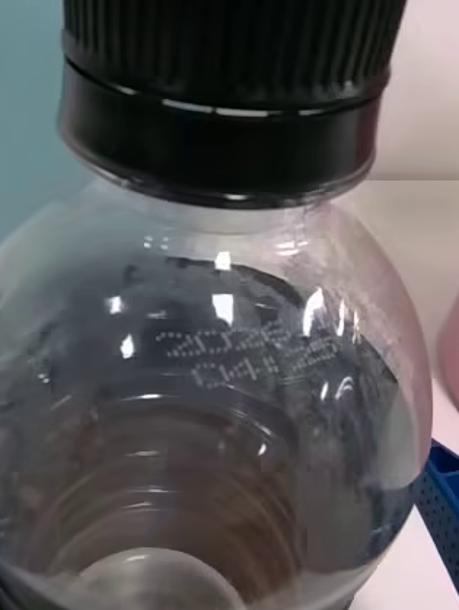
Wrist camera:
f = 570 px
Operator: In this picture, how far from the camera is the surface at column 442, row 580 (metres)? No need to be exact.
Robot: 0.20 metres
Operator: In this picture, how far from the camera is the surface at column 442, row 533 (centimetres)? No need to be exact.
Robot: 12 centimetres
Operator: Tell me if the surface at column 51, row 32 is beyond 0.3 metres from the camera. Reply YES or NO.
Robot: NO
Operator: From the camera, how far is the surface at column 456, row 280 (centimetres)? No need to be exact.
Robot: 33 centimetres
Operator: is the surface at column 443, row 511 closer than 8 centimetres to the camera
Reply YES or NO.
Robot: NO
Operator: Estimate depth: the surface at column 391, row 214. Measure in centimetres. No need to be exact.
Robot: 38 centimetres
